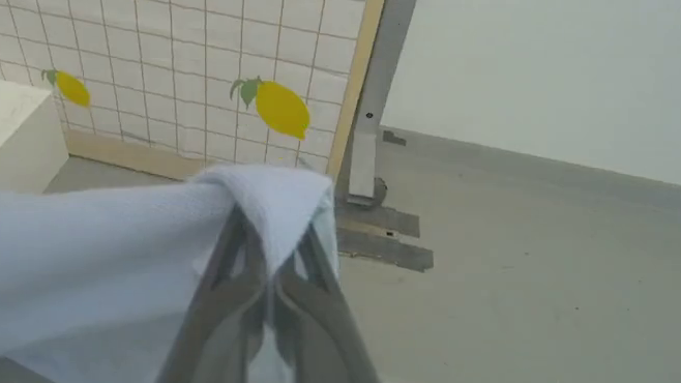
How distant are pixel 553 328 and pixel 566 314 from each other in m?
0.040

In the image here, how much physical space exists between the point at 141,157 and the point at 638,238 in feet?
2.806

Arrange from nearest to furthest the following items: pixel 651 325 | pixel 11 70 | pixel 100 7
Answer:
1. pixel 100 7
2. pixel 11 70
3. pixel 651 325

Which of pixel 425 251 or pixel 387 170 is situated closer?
pixel 425 251

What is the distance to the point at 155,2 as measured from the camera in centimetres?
62.6

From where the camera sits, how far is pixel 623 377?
774 mm

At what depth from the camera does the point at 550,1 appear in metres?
0.770

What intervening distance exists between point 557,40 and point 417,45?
199 mm

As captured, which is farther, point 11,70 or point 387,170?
point 387,170

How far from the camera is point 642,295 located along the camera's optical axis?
0.880 meters

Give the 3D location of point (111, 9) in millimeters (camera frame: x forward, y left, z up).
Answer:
(638, 305, 245)

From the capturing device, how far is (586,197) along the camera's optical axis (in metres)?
1.006

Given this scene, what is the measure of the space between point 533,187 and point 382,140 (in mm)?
282

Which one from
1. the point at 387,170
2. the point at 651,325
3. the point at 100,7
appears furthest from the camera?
the point at 387,170

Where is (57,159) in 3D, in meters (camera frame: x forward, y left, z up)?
(0.817, 0.485, 0.053)

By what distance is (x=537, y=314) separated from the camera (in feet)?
2.690

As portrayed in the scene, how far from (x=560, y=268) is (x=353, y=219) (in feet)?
1.090

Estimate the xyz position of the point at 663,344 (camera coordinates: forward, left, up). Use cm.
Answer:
(82.4, -45.9, -21.8)

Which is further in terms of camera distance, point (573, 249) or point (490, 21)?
point (573, 249)

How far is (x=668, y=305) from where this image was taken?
87.5 centimetres

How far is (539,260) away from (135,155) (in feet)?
2.253

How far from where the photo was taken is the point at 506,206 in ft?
3.158

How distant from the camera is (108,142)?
2.672ft
